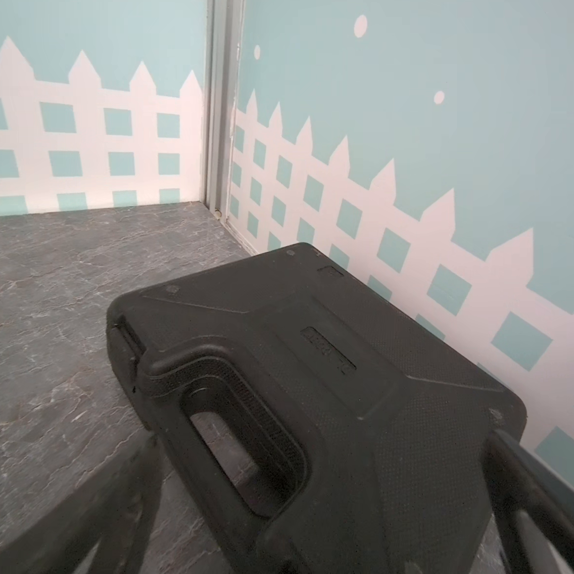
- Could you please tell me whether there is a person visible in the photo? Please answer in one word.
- No
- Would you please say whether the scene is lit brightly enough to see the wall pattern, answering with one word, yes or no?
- Yes
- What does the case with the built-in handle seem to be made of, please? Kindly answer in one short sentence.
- It seems to be made of hard plastic.
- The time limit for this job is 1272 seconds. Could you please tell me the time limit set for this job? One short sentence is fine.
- The time limit is 1272 seconds.
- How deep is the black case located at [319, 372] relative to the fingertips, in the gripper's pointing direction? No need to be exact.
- 9 cm
